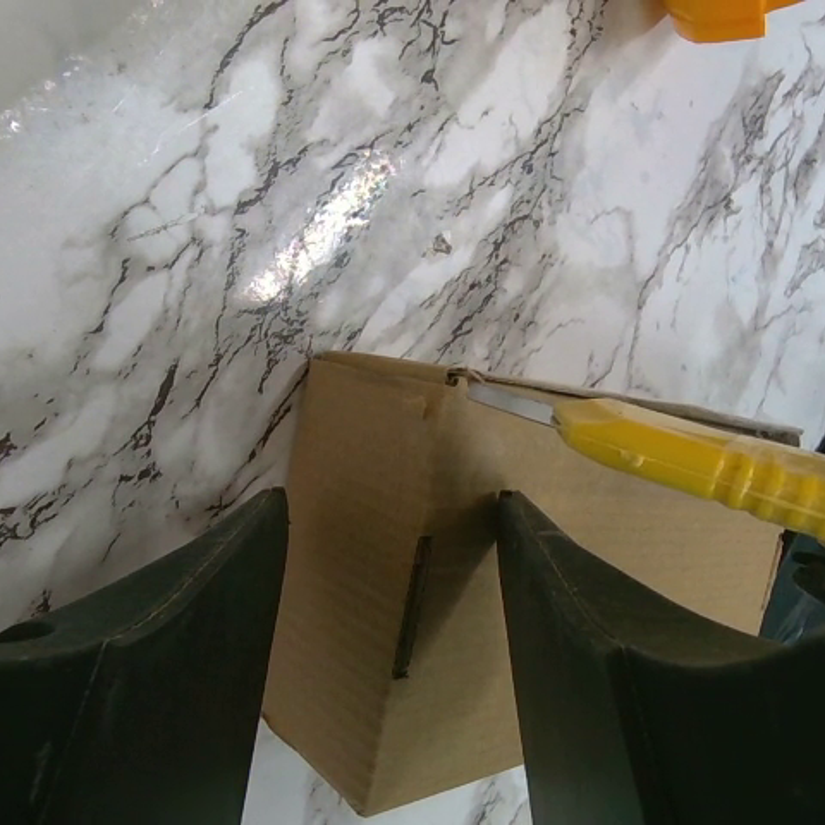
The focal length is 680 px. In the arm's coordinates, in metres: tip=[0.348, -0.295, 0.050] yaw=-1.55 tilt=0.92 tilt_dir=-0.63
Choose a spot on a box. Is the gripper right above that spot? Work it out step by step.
Box: pixel (391, 696)
Where the gripper would land: (388, 505)
Gap right in the image ≈ -0.011 m
Gap up in the image ≈ -0.034 m
Image right, in the arm's axes = (cos(yaw), sin(yaw)) = (cos(-1.55), sin(-1.55)) = (0.021, -1.000)
Image up, in the arm's axes = (-sin(yaw), cos(yaw)) = (1.000, 0.021)
Move = gap right · image right + gap up · image up = -0.011 · (0.021, -1.000) + (-0.034) · (1.000, 0.021) = (-0.034, 0.010) m
Goal = tip + move = (0.348, -0.295) + (-0.034, 0.010) = (0.314, -0.285) m
Length of the move = √((-0.034)² + 0.010²) = 0.035 m
Lined up (within 0.02 m)? 0.035 ≥ 0.02, so no
